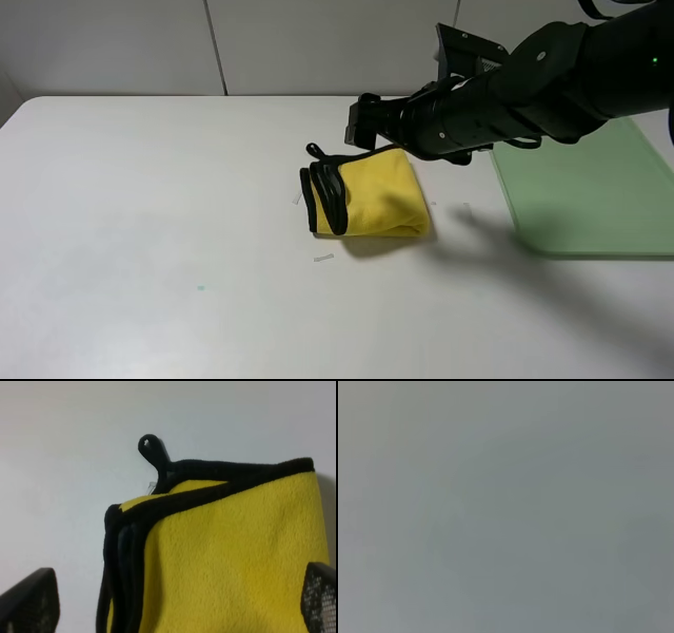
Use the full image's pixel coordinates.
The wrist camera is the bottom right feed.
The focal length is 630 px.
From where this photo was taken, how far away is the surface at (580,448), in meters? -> 0.448
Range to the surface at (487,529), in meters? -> 0.405
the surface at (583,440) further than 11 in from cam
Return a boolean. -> True
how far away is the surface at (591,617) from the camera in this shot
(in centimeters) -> 35.8
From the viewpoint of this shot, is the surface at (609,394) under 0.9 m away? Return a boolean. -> True
